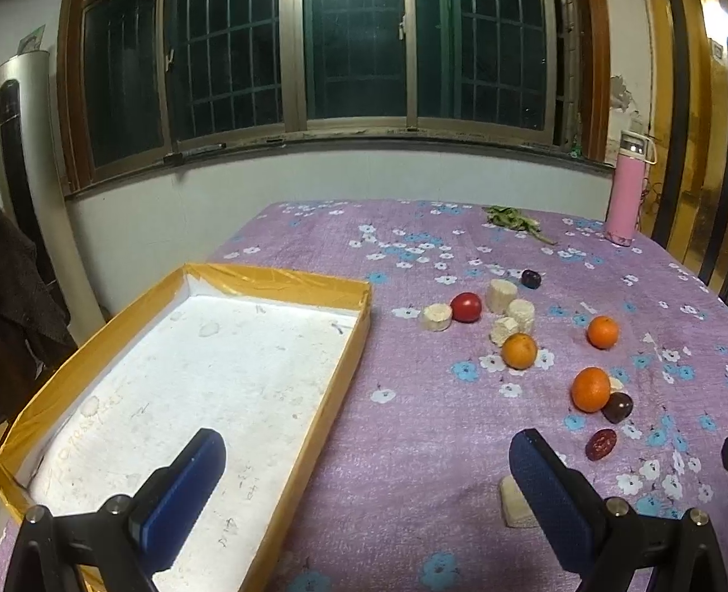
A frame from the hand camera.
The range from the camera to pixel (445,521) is 0.162 meters.
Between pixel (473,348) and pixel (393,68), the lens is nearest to pixel (473,348).
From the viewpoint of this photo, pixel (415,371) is 0.276 meters away.
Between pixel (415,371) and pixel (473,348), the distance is 0.063 meters.
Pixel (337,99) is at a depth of 1.290 meters.
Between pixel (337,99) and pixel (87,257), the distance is 1.611 meters.
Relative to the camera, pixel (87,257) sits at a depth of 1.514 meters.
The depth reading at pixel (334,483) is 0.188 meters.
